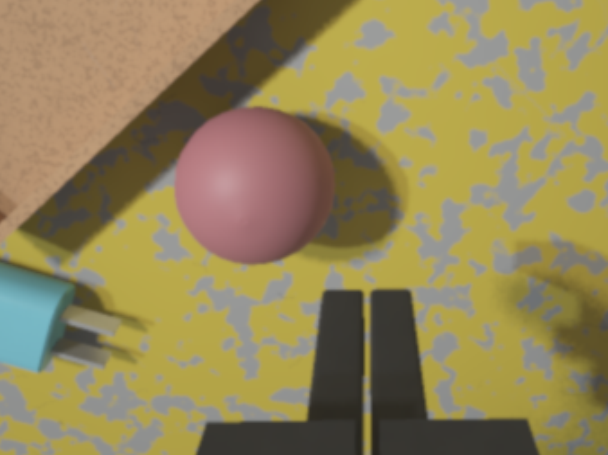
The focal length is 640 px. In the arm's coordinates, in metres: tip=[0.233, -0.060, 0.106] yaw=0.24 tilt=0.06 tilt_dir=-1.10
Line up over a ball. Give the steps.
Ball: pixel (254, 186)
Going straight down, the gripper lands at: (363, 170)
Error right in the picture ~ -0.025 m
Error up in the picture ~ 0.012 m (measured in the arm's xy plane; from this camera angle, the point appears below the landing spot)
Picture right, in the arm's axes = (cos(yaw), sin(yaw)) = (cos(0.24), sin(0.24)) = (0.971, 0.238)
Picture up, in the arm's axes = (-sin(yaw), cos(yaw)) = (-0.238, 0.971)
Move = error right * picture right + error up * picture up = -0.025 * (0.971, 0.238) + 0.012 * (-0.238, 0.971) = (-0.027, 0.006) m
Target = tip + move = (0.233, -0.060) + (-0.027, 0.006) = (0.206, -0.054) m
Length of the move = sqrt((-0.027)**2 + 0.006**2) = 0.028 m
Lined up before moving (within 0.02 m)? 0.028 >= 0.02, so no
